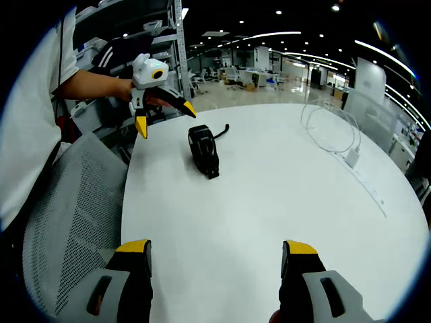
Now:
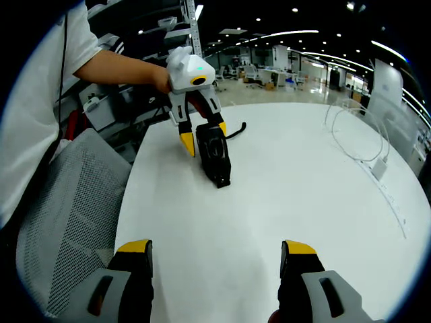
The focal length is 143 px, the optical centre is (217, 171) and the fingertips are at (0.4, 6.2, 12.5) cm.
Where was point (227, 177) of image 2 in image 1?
[216, 170]
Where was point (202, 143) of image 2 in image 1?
[195, 142]
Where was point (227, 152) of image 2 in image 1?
[215, 149]
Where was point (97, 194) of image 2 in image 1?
[98, 193]
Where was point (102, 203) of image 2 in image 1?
[103, 202]
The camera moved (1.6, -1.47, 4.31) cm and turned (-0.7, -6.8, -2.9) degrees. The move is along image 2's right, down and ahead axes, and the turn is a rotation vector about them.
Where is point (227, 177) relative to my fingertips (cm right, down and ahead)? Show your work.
In image 1: (216, 170)
Lens distortion: small
With the camera's turn undone = (216, 170) rotated by (0.7, 6.8, 2.9) degrees = (233, 169)
Parallax in y = 169 − 177 = -8 px, too small to triangulate
Depth by eye ≈ 24.1 cm
Right of the camera = (x − centre x) × depth / focal length = (227 − 217) × 24.1 / 143 = 1.7 cm
Down from the camera = (y − centre y) × depth / focal length = (177 − 171) × 24.1 / 143 = 1.0 cm
Offset = (right, down, depth) − fingertips = (1.7, 1.0, 24.1) − (0.4, 6.2, 12.5) = (1.3, -5.2, 11.6) cm
If I closed now, would that point be between the fingertips? no
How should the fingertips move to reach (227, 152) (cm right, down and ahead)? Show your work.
In image 1: (215, 149)
Lens distortion: small
With the camera's turn undone = (215, 149) rotated by (0.7, 6.8, 2.9) degrees = (233, 147)
Parallax in x = 233 − 227 = 6 px, too small to triangulate
Depth by eye ≈ 23.4 cm
Right of the camera = (x − centre x) × depth / focal length = (227 − 217) × 23.4 / 143 = 1.6 cm
Down from the camera = (y − centre y) × depth / focal length = (152 − 171) × 23.4 / 143 = -3.1 cm
Offset = (right, down, depth) − fingertips = (1.6, -3.1, 23.4) − (0.4, 6.2, 12.5) = (1.2, -9.3, 10.9) cm
If I closed now, would that point be between the fingertips? no
